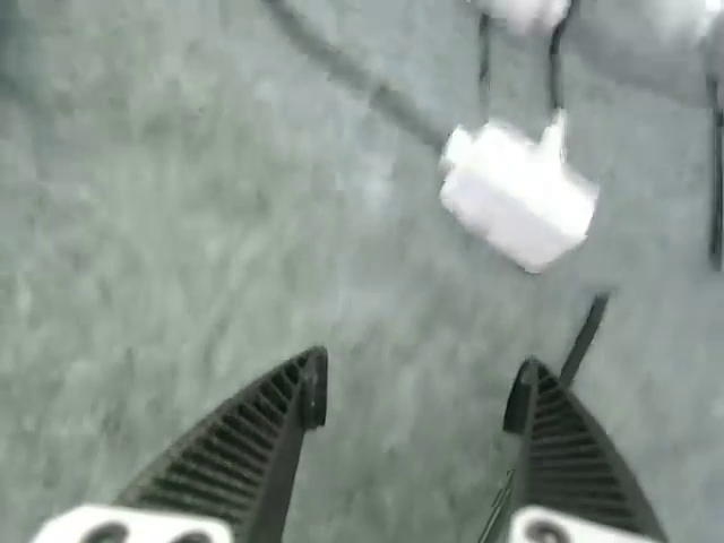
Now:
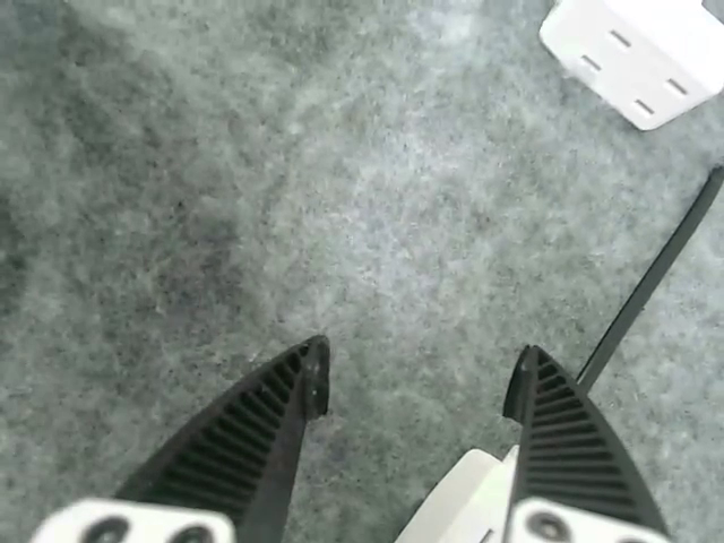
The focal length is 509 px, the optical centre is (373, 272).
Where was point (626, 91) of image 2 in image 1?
[514, 243]
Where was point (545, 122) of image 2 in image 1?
[454, 264]
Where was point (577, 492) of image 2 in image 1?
on the gripper
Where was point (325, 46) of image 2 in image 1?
[265, 204]
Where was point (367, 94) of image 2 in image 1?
[298, 244]
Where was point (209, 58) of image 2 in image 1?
[160, 216]
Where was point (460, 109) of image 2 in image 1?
[380, 255]
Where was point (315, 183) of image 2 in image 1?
[250, 322]
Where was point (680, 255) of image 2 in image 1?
[575, 376]
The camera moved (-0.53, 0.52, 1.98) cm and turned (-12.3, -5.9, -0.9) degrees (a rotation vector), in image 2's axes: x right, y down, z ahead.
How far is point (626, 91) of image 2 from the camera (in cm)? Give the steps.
In image 1: (514, 243)
Lens distortion: small
With the camera's turn undone = (514, 243) rotated by (12.3, 5.9, 0.9) degrees = (580, 130)
Parallax in x = 580 - 626 = -46 px
Pixels from centre = 580 - 373 = 207 px
Depth = (focal length * move right - pixels from centre * move ahead) / parallax = (509 * (-0.53) - 207 * 1.98) / (-46) = (-269.77 - 409.86) / (-46) = -679.63 / (-46) = 14.8 cm
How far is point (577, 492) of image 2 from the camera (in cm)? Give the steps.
In image 1: it moves with the camera, so can't triangulate
Estimated depth ~ 8.2 cm
